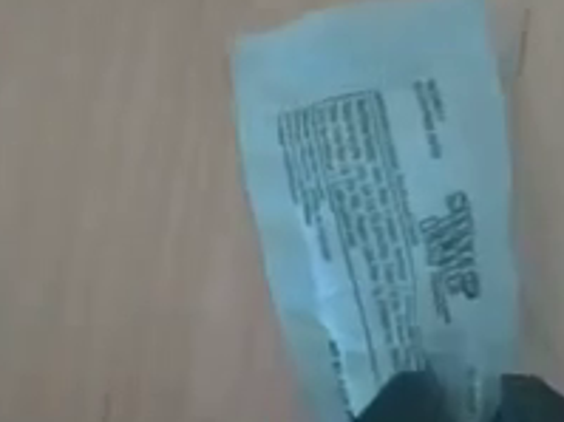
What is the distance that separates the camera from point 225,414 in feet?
0.312

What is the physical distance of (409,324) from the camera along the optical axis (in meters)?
0.094

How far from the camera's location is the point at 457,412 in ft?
0.305

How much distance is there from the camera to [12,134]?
4.24 inches

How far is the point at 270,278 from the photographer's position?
0.318 feet

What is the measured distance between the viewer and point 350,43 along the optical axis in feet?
0.333

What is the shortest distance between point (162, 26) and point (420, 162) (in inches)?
1.32

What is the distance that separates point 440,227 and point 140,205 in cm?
3.3

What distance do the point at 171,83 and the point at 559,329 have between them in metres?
0.050

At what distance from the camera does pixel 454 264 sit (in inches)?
3.73

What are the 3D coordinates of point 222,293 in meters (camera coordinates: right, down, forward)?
(-0.006, 0.009, 0.099)

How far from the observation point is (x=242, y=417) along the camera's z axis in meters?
0.095

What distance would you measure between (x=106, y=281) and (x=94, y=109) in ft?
0.065

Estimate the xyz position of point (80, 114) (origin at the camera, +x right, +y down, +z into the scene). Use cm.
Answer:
(-2.2, -1.1, 10.7)

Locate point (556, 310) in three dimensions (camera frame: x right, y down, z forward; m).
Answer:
(0.029, 0.010, 0.093)

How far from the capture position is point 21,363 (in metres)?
0.102

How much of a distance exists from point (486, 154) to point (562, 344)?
22mm
